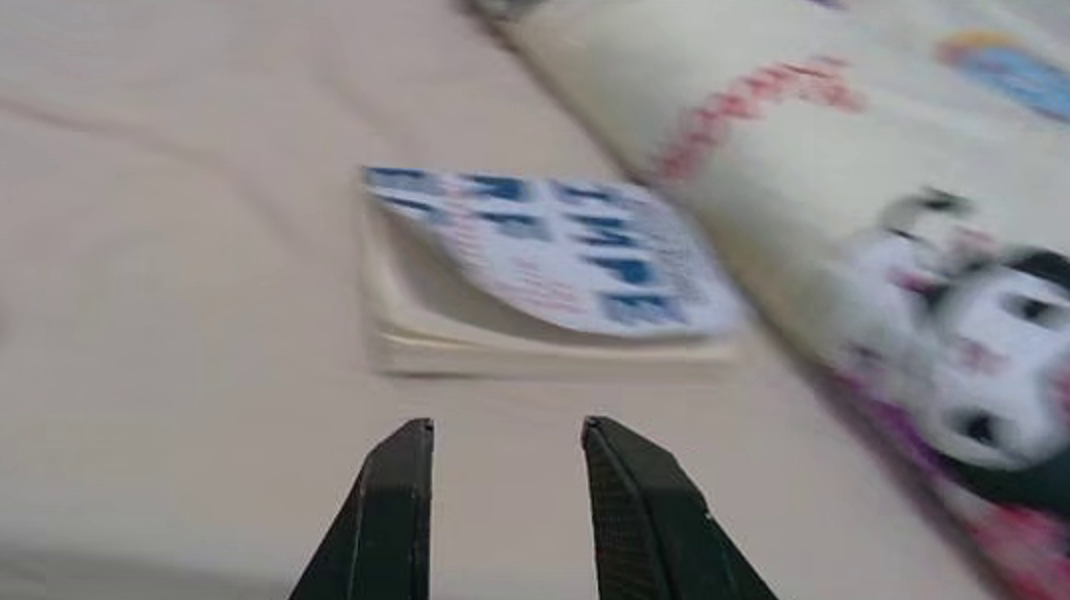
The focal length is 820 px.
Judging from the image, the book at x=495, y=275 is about 0.21 meters long.
